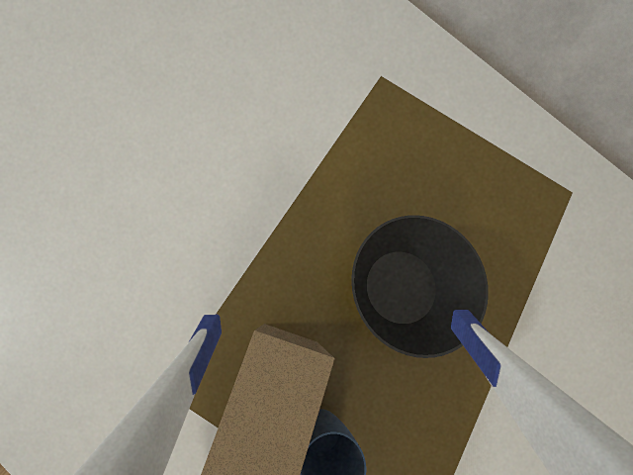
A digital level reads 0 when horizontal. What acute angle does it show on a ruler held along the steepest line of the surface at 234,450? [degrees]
Approximately 0 degrees

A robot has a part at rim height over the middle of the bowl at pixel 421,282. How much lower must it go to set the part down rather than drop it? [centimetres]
Approximately 5.1 cm

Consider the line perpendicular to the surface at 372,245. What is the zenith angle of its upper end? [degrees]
Approximately 64 degrees

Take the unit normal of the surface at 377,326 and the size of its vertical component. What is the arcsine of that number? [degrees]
Approximately 27 degrees

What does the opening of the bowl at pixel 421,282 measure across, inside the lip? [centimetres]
Approximately 13.0 cm

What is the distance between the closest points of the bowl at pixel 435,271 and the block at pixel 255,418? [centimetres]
Approximately 4.3 cm

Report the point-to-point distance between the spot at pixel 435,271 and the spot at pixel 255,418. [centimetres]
Approximately 24.0 cm

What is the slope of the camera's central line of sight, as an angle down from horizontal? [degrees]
Approximately 76 degrees

